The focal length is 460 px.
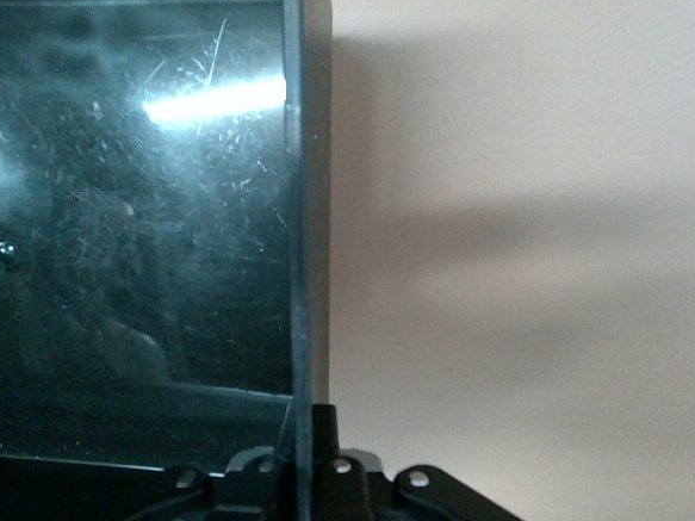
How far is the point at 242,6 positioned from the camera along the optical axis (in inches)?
7.48

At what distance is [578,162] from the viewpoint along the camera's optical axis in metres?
0.236

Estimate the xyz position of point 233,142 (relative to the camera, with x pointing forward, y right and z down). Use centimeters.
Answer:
(20.7, -5.1, -5.3)

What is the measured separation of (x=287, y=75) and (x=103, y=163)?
0.151m

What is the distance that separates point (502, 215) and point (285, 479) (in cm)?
18.1

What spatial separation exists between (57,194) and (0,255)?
0.047 m

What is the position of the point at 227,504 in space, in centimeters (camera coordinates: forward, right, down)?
(9.9, -2.6, 5.3)

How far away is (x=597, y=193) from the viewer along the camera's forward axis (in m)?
0.239

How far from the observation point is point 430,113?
0.238 m

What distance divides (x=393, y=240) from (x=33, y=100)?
0.606 ft

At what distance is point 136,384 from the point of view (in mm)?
241

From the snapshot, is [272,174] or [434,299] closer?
[272,174]

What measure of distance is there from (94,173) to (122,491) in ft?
0.482

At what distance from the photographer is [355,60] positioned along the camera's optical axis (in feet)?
0.774

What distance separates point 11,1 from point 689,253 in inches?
13.52

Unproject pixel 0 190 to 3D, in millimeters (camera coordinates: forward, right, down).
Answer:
(221, -168, -34)

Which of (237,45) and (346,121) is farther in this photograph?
(346,121)

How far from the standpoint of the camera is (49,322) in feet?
0.779

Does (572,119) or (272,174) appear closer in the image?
(272,174)

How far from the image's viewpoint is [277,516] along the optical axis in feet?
0.345

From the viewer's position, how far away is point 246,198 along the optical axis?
0.701ft
